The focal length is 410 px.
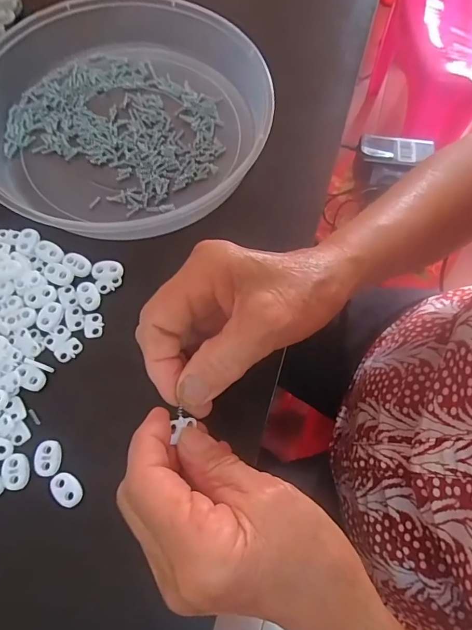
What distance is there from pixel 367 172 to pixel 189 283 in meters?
0.644

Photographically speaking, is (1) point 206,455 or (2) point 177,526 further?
(1) point 206,455

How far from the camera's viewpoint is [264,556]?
0.147m

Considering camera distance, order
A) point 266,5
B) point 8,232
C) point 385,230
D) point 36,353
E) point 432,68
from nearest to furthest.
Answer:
1. point 385,230
2. point 36,353
3. point 8,232
4. point 266,5
5. point 432,68

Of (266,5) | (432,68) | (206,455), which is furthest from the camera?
(432,68)

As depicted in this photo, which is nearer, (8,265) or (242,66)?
(8,265)

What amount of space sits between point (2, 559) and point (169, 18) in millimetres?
572

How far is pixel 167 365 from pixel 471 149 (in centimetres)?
26.0

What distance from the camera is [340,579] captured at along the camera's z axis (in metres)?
0.156

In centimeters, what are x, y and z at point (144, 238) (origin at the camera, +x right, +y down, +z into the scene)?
(-6.9, -5.7, 33.8)

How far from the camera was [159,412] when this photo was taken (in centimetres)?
20.2

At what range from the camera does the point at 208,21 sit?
390 millimetres

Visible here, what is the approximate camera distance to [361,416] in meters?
0.353

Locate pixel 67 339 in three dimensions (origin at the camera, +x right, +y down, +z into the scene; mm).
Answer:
(-119, 20, 311)

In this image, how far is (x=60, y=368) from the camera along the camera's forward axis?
302 millimetres

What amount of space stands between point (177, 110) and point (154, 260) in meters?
0.147

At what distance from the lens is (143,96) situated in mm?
399

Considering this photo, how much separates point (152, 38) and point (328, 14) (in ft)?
0.578

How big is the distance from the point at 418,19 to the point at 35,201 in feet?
3.023

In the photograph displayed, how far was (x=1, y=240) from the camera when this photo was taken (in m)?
0.340

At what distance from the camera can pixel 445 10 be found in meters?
0.934

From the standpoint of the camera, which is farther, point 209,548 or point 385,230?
point 385,230

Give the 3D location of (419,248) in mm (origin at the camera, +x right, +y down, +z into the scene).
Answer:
(124, -44, 271)
